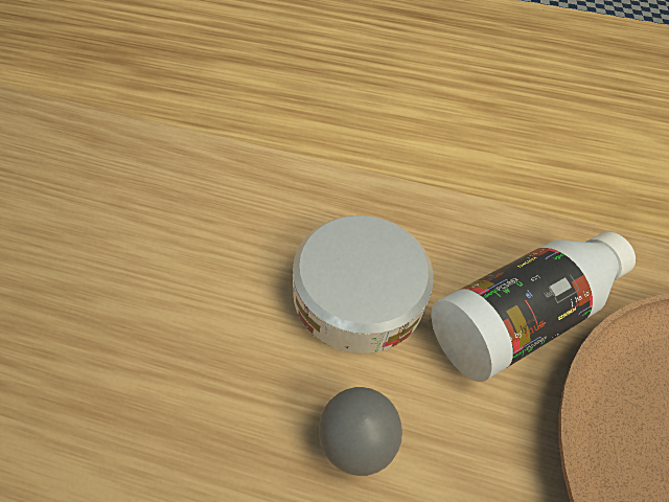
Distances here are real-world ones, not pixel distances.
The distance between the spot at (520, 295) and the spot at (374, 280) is 0.081 metres.
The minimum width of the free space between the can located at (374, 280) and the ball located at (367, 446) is 0.029 metres.
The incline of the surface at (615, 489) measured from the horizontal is 0 deg.
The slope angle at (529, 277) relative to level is 12 deg.
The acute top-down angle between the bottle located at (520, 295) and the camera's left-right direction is 30 deg.
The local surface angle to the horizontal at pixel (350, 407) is 24 deg.
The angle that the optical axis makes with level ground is 54 deg.
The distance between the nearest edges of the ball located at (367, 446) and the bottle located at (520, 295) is 0.054 metres.
